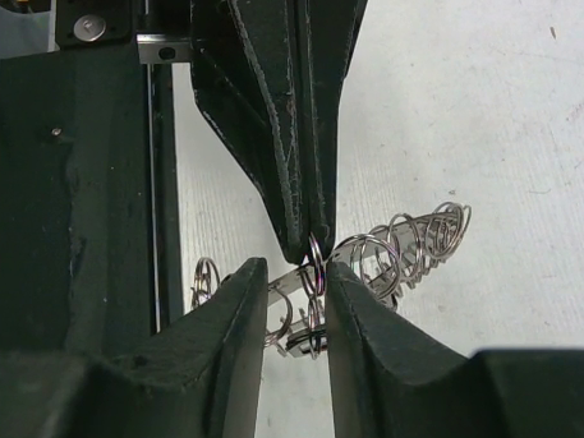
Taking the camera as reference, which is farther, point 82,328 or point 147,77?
point 147,77

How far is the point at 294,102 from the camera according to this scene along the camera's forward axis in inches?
5.32

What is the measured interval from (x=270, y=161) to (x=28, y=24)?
17.45 inches

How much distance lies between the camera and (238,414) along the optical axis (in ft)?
0.32

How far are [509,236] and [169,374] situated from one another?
1.213 ft

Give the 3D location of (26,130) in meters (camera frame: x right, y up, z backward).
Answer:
(-0.234, 0.078, -0.445)

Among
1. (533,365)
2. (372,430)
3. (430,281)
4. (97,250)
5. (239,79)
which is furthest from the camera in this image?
(97,250)

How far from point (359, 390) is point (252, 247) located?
0.32 meters

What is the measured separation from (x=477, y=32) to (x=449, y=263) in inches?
8.55

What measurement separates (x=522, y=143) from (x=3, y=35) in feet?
1.59

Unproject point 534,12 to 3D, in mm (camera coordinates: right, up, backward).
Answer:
(222, 190, -448)

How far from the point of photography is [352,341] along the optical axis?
90mm

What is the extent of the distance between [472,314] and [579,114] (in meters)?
0.20

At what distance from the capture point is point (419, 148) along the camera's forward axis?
415mm

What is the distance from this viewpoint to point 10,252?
411 mm

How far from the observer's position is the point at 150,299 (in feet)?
1.29

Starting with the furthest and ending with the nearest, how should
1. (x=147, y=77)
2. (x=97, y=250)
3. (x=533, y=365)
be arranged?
(x=147, y=77) > (x=97, y=250) > (x=533, y=365)

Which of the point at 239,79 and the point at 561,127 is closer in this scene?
the point at 239,79

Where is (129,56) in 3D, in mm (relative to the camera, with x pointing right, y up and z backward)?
(-149, 149, -462)

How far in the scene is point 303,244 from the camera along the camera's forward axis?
0.464 feet

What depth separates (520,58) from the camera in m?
0.43

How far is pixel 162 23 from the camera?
174mm

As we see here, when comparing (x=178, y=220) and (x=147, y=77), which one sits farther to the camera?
(x=147, y=77)
